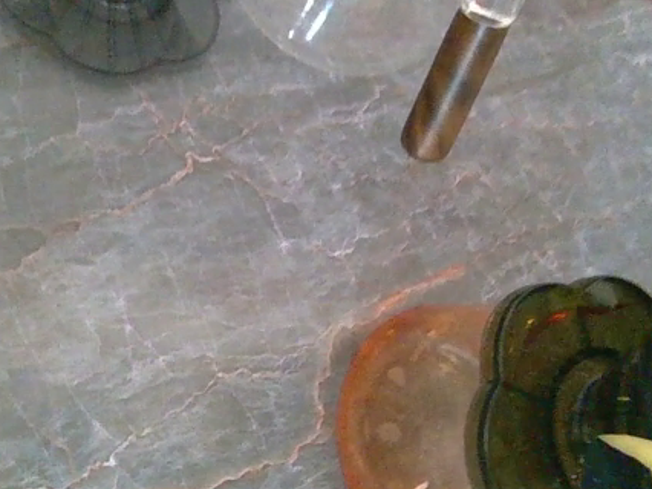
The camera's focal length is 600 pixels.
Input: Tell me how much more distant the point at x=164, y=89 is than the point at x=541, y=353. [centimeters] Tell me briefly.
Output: The point at x=164, y=89 is 7.8 centimeters farther back.
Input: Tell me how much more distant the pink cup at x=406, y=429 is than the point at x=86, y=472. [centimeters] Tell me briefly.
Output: The pink cup at x=406, y=429 is 5.1 centimeters farther back.
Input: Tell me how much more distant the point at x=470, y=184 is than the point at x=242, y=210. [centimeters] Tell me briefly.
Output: The point at x=470, y=184 is 5.7 centimeters farther back.
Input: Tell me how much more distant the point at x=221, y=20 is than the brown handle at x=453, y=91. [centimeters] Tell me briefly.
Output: The point at x=221, y=20 is 4.0 centimeters farther back.
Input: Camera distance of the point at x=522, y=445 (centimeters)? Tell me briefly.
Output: Somewhere near 16.5 centimeters.
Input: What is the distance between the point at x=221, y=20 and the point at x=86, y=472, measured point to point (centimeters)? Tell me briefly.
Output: The distance is about 20.2 centimeters.
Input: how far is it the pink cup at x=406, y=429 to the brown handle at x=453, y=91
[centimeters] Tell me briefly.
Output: About 13.7 centimeters apart.
